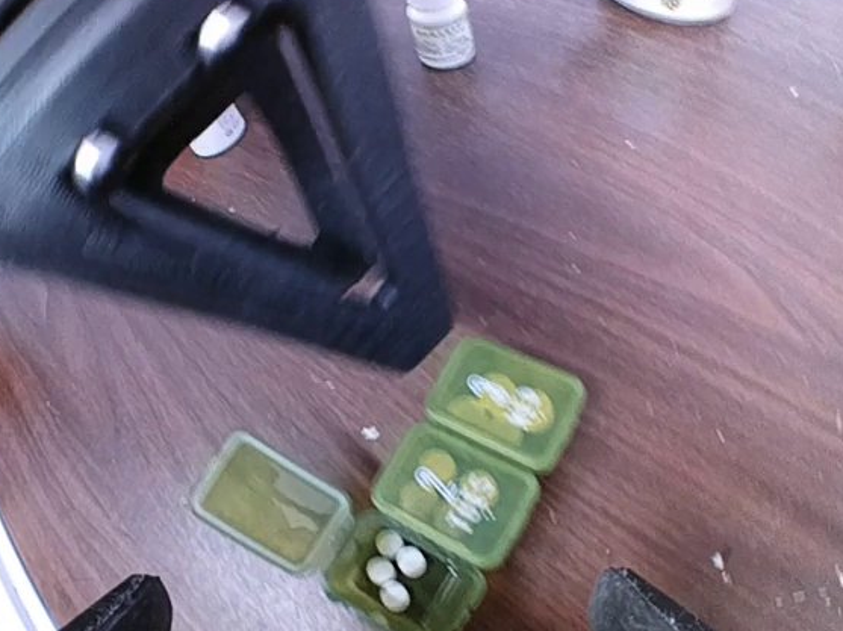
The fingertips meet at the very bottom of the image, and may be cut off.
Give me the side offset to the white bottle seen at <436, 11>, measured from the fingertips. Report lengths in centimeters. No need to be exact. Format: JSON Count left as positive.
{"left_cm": -3}

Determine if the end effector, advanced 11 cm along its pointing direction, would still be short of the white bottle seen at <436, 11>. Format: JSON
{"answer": true}

